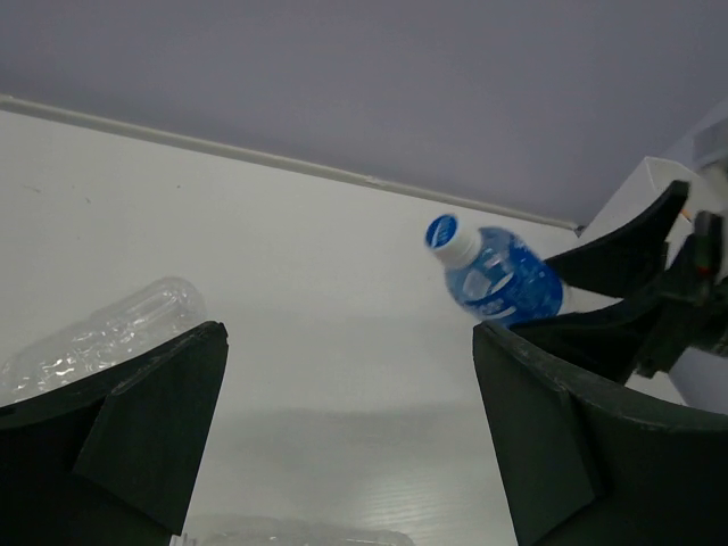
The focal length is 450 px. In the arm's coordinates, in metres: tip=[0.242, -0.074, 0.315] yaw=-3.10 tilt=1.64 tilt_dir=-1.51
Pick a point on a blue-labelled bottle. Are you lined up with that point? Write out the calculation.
Blue-labelled bottle: pixel (498, 281)
Where the gripper would land, going straight down: (213, 539)
Gap right in the image ~ 0.125 m
Gap up in the image ~ 0.111 m
Image right, in the arm's axes = (cos(yaw), sin(yaw)) = (cos(-3.10), sin(-3.10)) = (-0.999, -0.042)
Image up, in the arm's axes = (-sin(yaw), cos(yaw)) = (0.042, -0.999)
Move = gap right * image right + gap up * image up = 0.125 * (-0.999, -0.042) + 0.111 * (0.042, -0.999) = (-0.120, -0.116) m
New position = tip + move = (0.242, -0.074) + (-0.120, -0.116) = (0.122, -0.190) m
Distance to move = sqrt((-0.120)**2 + (-0.116)**2) = 0.167 m
Lined up (within 0.02 m)? 0.167 >= 0.02, so no
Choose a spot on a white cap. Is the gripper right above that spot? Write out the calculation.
White cap: pixel (456, 243)
Where the gripper would land, going straight down: (213, 539)
Gap right in the image ~ 0.091 m
Gap up in the image ~ 0.126 m
Image right, in the arm's axes = (cos(yaw), sin(yaw)) = (cos(-3.10), sin(-3.10)) = (-0.999, -0.042)
Image up, in the arm's axes = (-sin(yaw), cos(yaw)) = (0.042, -0.999)
Move = gap right * image right + gap up * image up = 0.091 * (-0.999, -0.042) + 0.126 * (0.042, -0.999) = (-0.086, -0.130) m
New position = tip + move = (0.242, -0.074) + (-0.086, -0.130) = (0.156, -0.204) m
Distance to move = sqrt((-0.086)**2 + (-0.130)**2) = 0.156 m
Lined up (within 0.02 m)? 0.156 >= 0.02, so no
